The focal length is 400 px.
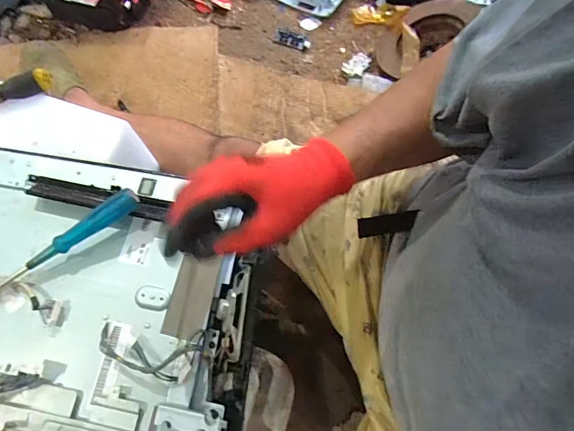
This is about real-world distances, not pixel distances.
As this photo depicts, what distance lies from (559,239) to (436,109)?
0.525 feet

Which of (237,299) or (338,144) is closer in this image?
(338,144)

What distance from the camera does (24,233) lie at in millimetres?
457

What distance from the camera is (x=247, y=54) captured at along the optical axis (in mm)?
994

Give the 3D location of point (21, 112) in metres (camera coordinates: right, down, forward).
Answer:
(-0.397, -0.153, 0.535)

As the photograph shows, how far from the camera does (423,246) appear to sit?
401mm

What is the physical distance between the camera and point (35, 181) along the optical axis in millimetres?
476

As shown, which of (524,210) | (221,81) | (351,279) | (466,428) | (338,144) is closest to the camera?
(524,210)

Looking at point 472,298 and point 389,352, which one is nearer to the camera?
point 472,298

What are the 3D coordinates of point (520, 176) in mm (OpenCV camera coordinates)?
(144, -26, 267)

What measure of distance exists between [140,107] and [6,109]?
37.9 centimetres

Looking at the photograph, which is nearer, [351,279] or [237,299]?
[237,299]

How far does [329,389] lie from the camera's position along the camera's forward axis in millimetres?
737

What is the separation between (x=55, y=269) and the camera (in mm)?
443

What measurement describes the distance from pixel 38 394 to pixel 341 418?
20.09 inches

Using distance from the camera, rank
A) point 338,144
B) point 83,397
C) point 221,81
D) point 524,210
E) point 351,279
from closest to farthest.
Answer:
point 524,210, point 338,144, point 83,397, point 351,279, point 221,81

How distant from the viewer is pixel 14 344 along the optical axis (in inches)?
16.23

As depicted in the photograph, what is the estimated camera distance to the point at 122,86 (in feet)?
3.01

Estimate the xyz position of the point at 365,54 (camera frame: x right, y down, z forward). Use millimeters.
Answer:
(201, -425, 1040)

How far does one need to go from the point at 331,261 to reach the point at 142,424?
0.30 m

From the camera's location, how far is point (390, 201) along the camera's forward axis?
505 mm

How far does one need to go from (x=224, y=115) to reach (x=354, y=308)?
58.5 cm

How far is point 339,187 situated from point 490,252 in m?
0.12
